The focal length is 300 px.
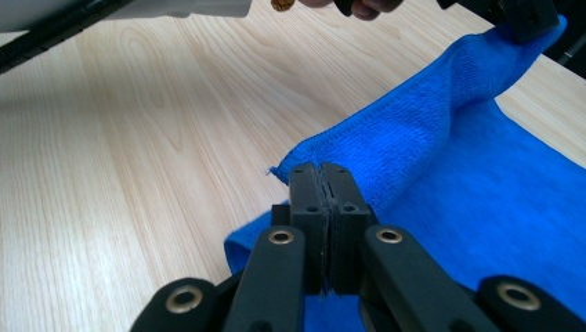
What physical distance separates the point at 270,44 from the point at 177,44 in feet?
0.306

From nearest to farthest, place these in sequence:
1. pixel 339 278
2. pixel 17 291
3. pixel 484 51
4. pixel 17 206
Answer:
pixel 339 278 < pixel 17 291 < pixel 17 206 < pixel 484 51

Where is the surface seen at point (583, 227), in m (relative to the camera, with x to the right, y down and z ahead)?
(0.217, 0.046, 0.223)

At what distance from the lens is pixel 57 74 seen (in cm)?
24.6

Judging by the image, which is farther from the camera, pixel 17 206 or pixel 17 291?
pixel 17 206

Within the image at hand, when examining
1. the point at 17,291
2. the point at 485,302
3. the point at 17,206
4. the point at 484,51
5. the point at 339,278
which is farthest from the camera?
the point at 484,51

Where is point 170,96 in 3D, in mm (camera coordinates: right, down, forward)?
(-101, -58, 249)

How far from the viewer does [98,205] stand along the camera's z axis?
181 mm

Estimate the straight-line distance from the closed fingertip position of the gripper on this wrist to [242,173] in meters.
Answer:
0.108

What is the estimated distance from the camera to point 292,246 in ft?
0.216

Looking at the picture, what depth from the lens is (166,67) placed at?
27.2 centimetres

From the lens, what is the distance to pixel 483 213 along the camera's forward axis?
0.716 feet

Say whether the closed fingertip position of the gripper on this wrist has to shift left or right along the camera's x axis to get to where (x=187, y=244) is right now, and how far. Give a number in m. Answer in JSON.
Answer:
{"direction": "left", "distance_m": 0.070}

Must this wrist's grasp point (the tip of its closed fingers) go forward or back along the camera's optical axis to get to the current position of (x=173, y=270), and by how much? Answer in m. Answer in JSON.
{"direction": "forward", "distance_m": 0.052}

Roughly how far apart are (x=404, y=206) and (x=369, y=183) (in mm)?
62

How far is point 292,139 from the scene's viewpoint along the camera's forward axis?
23.9 centimetres

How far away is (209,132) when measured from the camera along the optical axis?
231mm

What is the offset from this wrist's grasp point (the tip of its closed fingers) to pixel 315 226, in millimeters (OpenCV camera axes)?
(-3, 9, -36)

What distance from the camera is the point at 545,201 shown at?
0.233 meters

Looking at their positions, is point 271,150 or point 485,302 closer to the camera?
point 485,302

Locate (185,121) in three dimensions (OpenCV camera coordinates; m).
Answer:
(-0.083, -0.035, 0.234)

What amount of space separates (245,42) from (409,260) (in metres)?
0.303

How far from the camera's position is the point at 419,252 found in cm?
6.3

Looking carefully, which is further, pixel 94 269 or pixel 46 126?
pixel 46 126

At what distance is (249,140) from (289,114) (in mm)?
46

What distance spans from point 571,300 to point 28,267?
1.025 feet

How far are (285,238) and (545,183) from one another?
0.897ft
